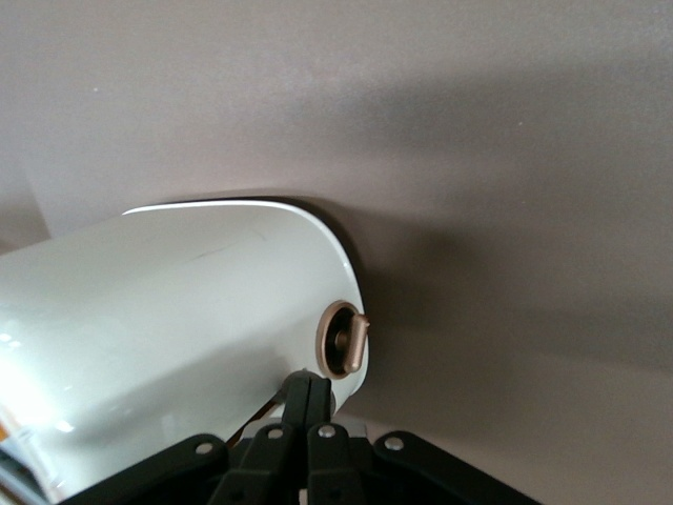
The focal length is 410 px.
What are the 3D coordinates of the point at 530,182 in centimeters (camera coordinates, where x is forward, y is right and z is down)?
(17.5, 8.2, -3.1)

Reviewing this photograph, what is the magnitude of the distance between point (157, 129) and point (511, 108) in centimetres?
23.5

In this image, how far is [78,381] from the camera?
121 mm

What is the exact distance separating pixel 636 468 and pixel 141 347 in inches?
9.12

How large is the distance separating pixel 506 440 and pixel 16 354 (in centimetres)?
23.3

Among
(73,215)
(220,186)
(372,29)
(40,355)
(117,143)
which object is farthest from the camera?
(73,215)

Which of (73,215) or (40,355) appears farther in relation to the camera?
(73,215)

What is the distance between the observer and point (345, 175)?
0.221 m

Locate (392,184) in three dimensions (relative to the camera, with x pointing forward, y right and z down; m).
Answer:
(0.209, 0.027, -0.035)

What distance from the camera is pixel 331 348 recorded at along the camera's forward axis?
0.201m

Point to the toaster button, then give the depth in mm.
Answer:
[347,341], 206 mm

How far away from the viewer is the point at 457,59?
172mm

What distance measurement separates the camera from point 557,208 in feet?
0.568

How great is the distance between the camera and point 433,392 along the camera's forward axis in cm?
24.4

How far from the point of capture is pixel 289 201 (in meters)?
0.247

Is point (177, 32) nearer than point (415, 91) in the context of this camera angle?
No

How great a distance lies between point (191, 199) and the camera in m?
0.293

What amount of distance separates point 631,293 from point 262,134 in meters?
0.203
